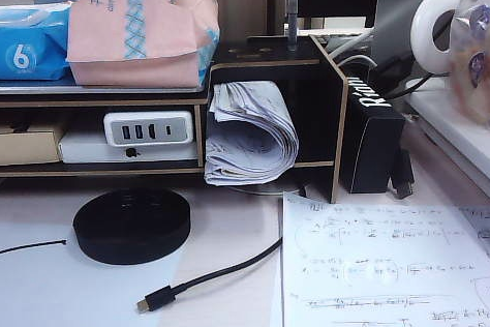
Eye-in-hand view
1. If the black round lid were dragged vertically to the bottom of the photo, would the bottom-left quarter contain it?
yes
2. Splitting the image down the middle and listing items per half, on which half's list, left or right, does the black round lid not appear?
right
